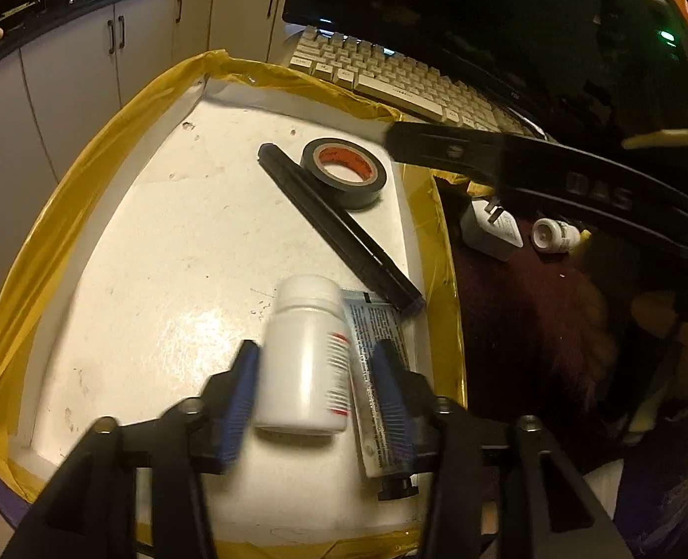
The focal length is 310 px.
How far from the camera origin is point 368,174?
205mm

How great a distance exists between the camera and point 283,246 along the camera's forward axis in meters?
0.161

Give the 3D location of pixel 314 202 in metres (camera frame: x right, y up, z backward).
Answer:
(-0.017, 0.044, -0.170)

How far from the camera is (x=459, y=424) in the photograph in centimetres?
7.2

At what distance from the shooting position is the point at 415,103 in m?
0.284

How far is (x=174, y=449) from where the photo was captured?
0.057m

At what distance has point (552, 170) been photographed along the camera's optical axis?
6.6 centimetres

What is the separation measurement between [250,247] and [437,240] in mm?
100

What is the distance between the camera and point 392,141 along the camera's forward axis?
0.403ft

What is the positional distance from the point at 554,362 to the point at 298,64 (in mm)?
353

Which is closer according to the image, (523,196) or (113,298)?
(523,196)

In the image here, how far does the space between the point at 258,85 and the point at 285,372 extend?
0.716 feet

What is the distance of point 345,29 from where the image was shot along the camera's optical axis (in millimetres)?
300

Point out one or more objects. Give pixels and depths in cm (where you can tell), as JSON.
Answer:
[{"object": "long black marker", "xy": [339, 230], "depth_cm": 16.5}, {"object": "black tape roll", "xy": [344, 172]}, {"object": "white charger", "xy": [490, 230], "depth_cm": 20.0}, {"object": "small white bottle", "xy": [554, 235], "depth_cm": 23.4}, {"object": "silver sachet", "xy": [365, 341], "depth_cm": 13.6}, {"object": "white tray", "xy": [143, 260], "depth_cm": 12.6}]

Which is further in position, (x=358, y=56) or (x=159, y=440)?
(x=358, y=56)

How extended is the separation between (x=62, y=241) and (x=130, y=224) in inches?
1.81

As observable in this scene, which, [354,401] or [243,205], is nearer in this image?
[354,401]

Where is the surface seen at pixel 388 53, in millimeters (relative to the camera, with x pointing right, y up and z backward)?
(66, 295, -320)
